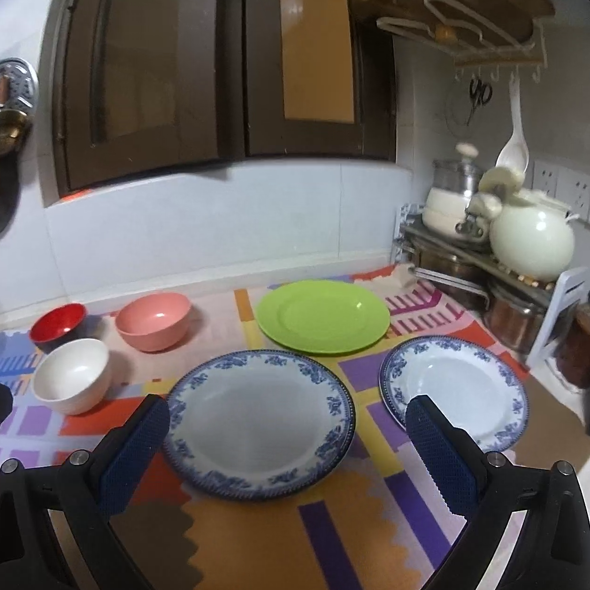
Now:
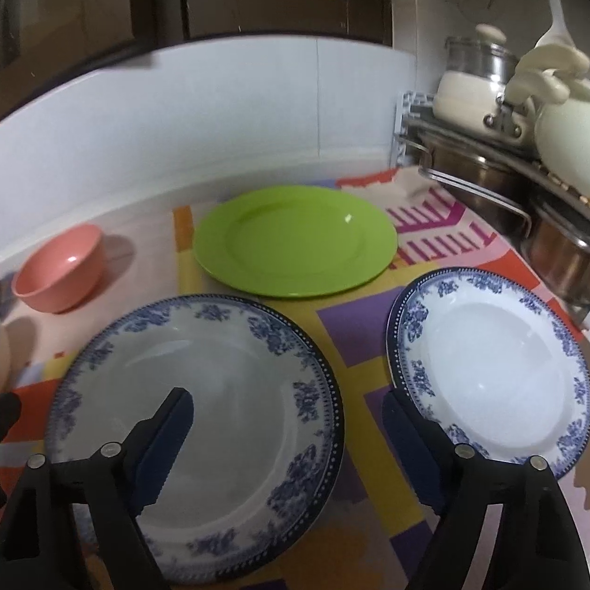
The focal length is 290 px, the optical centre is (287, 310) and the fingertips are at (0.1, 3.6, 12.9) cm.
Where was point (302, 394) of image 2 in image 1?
[332, 402]
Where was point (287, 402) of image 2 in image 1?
[323, 406]
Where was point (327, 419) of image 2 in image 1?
[346, 413]
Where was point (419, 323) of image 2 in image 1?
[400, 368]
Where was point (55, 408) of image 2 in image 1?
[163, 410]
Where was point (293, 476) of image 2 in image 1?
[329, 440]
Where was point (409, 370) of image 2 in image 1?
[392, 392]
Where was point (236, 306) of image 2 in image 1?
[290, 357]
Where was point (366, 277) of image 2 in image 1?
[368, 342]
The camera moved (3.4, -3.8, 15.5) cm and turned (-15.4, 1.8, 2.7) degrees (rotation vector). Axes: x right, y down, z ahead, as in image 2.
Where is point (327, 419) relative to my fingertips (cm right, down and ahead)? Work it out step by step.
Match in image 1: (346, 413)
Lens distortion: small
With the camera's turn undone = (346, 413) rotated by (15.4, -1.8, -2.7) degrees = (336, 328)
Parallax in y = 328 − 419 = -91 px
Pixels from centre = 328 − 310 = 18 px
Depth = (focal length × move down − pixels from centre × move ahead) ÷ parallax = (290 × (-3.8) − 18 × 15.5) ÷ (-91) = (-1102 − 279) ÷ (-91) = -1381 ÷ (-91) = 15.2 cm
Right of the camera ≈ 2.2 cm
Down from the camera ≈ 6.1 cm
Offset = (right, down, depth) − fingertips = (2.2, 6.1, 15.2) − (0.1, 3.6, 12.9) = (2.1, 2.5, 2.3) cm
Between the fingers? no
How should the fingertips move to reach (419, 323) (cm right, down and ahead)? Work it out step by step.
Match in image 1: (400, 368)
Lens distortion: too large to triangulate
Estimated depth ≈ 21.3 cm
Right of the camera ≈ 10.5 cm
Down from the camera ≈ 1.1 cm
Offset = (right, down, depth) − fingertips = (10.5, 1.1, 21.3) − (0.1, 3.6, 12.9) = (10.4, -2.5, 8.4) cm
Between the fingers? no
